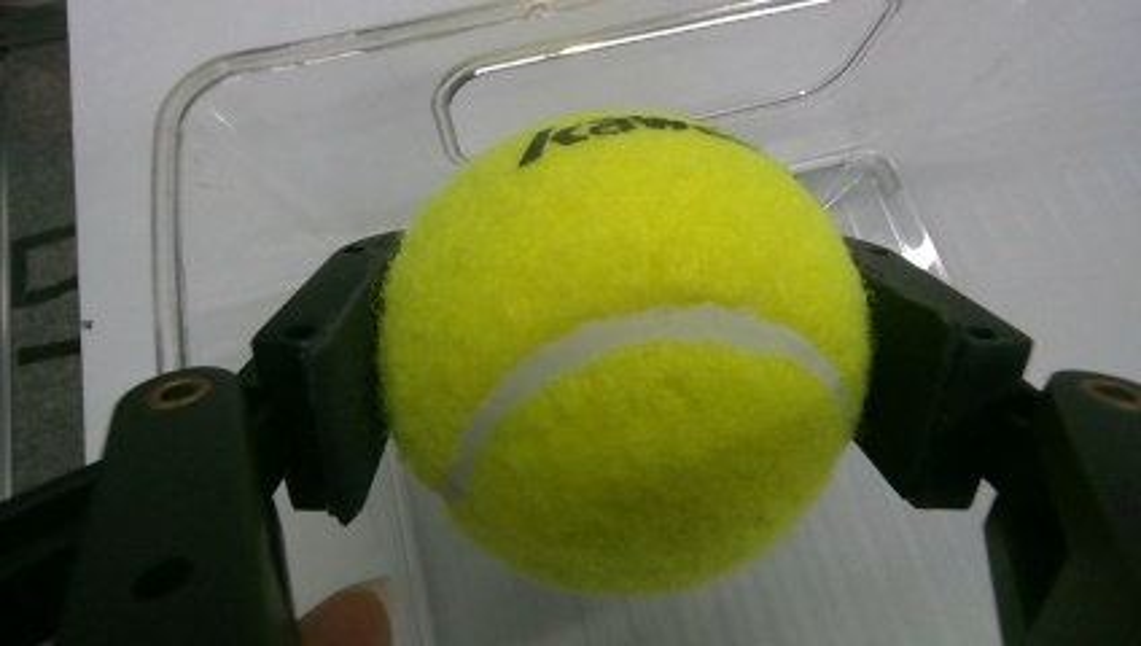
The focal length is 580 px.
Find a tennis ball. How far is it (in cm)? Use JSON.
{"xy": [622, 321], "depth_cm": 6.7}
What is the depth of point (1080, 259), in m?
0.154
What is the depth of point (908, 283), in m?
0.088
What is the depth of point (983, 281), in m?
0.151
